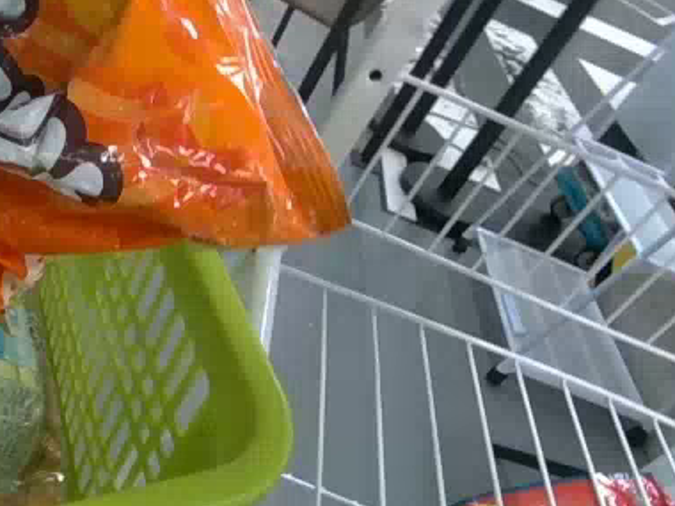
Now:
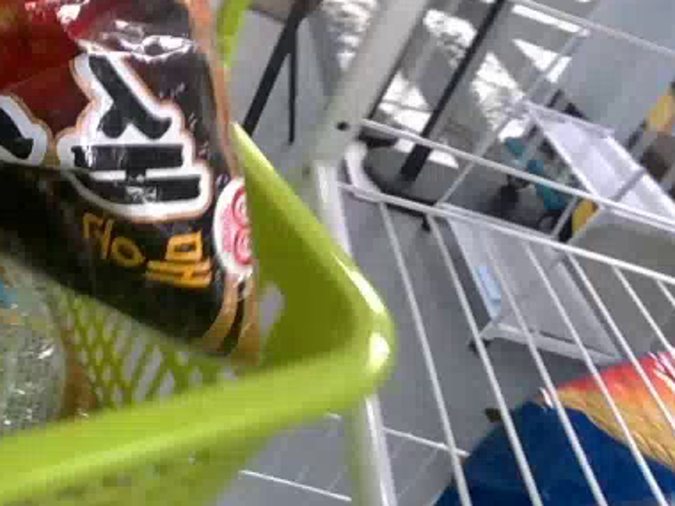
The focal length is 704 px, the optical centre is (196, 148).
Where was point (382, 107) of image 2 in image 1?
[428, 119]
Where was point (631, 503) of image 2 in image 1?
out of view
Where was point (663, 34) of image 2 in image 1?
out of view
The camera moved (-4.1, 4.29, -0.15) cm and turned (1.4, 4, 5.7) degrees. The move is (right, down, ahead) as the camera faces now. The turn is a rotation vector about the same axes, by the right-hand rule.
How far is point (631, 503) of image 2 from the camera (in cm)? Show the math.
Same point in image 1: out of view, so can't triangulate
Estimated depth: about 26.2 cm
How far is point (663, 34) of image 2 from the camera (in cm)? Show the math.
Same point in image 1: out of view, so can't triangulate
Estimated depth: about 200.4 cm
